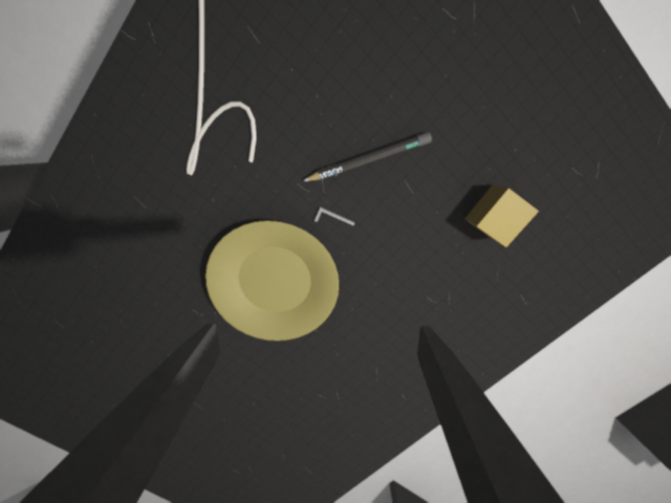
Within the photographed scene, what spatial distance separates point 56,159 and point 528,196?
55.3cm

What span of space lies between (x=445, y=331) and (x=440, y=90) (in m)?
0.308

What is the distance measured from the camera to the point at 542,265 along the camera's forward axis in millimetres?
388

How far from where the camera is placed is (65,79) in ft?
3.462

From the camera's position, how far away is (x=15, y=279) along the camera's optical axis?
39.0cm

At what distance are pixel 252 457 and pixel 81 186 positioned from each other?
48.4 centimetres

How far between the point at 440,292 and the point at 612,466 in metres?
2.378

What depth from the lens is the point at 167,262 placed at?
15.10 inches

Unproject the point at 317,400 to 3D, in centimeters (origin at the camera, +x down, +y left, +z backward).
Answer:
(23.4, 2.9, -46.5)

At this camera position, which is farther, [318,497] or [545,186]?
[318,497]

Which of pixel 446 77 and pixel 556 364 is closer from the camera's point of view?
pixel 446 77

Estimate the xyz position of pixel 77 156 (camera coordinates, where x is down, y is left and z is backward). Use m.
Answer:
(-0.108, 0.294, -0.338)

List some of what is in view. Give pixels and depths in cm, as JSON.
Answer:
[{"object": "hex key", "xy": [333, 215], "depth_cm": 36.0}, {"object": "marker", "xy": [371, 156], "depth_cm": 32.9}, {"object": "plate", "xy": [272, 281], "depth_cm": 38.9}, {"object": "block", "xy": [501, 214], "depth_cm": 32.9}]

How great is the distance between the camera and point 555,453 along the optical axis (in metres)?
1.725

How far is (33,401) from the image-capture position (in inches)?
18.20

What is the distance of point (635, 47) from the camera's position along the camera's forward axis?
40.69 inches

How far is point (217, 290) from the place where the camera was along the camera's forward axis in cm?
38.1

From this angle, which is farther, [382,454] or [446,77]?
[382,454]
